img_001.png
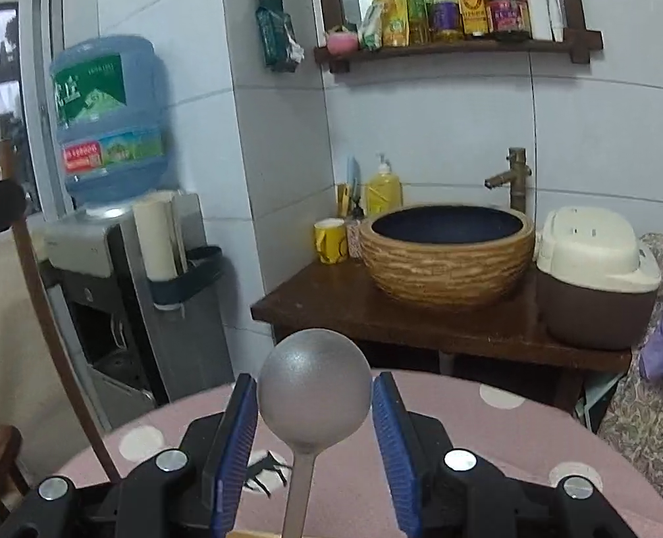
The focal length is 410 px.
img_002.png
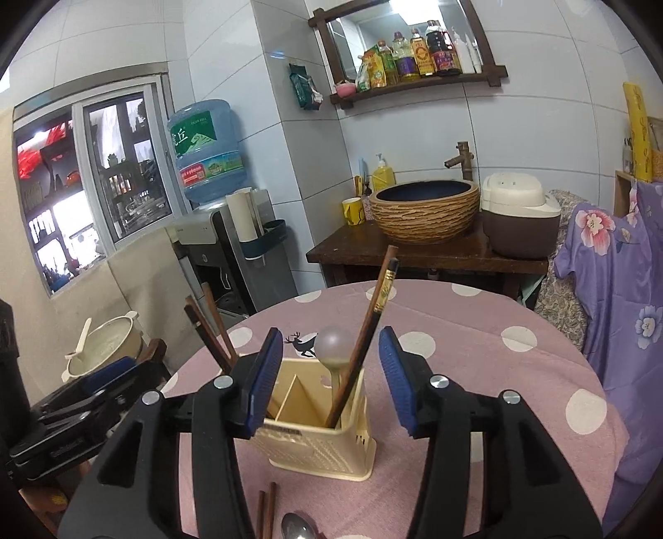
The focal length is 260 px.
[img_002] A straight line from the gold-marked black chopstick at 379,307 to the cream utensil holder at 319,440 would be 114 millimeters long.
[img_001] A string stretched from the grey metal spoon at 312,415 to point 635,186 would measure 1091 millimeters.
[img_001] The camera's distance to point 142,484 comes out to 66 millimeters.
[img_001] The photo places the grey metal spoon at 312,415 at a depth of 114 millimeters.
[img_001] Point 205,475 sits 72 millimeters from the camera.
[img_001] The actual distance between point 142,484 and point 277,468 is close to 429 millimeters.
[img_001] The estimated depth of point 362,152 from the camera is 1139 millimeters.
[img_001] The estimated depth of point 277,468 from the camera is 445 millimeters.
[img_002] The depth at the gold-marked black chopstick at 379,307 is 187 millimeters.
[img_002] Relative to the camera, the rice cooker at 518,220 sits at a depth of 466 millimeters.
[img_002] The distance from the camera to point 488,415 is 63 millimeters.
